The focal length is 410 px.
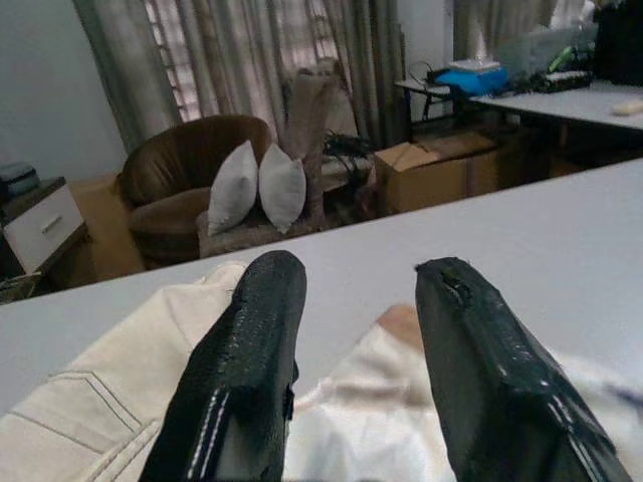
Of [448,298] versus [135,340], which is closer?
[448,298]

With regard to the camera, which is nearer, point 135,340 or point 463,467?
point 463,467

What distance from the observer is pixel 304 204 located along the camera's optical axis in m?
1.328

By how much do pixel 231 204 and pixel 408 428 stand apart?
1.125m

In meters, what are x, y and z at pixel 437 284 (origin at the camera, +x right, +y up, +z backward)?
(0.023, -0.009, -0.084)

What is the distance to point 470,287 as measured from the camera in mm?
79

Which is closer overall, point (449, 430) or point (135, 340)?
point (449, 430)

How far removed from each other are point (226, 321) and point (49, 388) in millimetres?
278

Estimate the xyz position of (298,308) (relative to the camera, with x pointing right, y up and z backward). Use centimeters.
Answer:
(-0.6, -1.5, -8.9)

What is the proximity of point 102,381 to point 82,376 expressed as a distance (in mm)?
16

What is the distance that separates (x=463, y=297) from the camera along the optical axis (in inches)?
3.03

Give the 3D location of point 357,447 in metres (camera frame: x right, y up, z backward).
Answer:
(0.017, -0.115, -0.226)

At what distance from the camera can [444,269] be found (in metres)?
0.086

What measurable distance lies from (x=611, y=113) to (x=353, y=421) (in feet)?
3.534

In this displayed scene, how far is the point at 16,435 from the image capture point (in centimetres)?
23.8

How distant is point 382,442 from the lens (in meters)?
0.235

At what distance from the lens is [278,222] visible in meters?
1.298

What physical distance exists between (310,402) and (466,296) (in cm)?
18.5

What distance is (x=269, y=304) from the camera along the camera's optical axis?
0.235 feet

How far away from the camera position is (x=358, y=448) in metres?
0.226

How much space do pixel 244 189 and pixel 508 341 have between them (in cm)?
127.5
